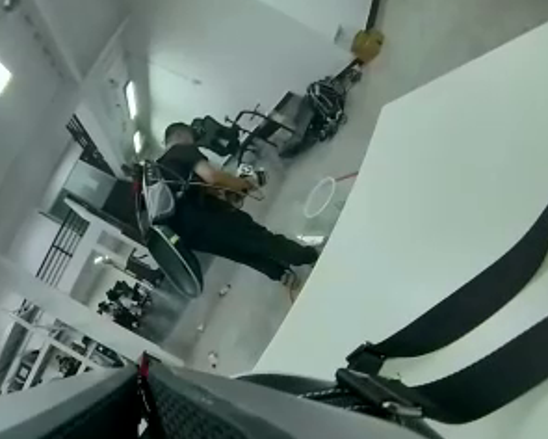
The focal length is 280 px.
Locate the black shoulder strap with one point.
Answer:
(530, 296)

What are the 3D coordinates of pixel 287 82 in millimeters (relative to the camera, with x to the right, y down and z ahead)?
(229, -1576, 3277)

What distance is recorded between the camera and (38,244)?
3089 mm

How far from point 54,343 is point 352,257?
8.383 feet

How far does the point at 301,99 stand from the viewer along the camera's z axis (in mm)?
3414

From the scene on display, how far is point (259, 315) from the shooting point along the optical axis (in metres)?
2.127

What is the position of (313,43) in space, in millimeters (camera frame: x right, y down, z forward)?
(486, -1682, 2676)

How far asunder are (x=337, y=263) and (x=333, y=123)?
2411mm

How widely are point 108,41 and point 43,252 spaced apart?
3.123 meters

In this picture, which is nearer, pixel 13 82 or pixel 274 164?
pixel 13 82

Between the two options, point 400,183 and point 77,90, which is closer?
point 400,183

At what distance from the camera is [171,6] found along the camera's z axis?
8.230 feet

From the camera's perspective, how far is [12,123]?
5.685 ft

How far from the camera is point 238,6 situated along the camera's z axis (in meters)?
2.430

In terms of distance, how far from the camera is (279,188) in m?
3.089

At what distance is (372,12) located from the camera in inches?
112.48

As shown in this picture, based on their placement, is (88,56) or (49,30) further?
(88,56)

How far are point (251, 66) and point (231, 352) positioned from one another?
3.030m
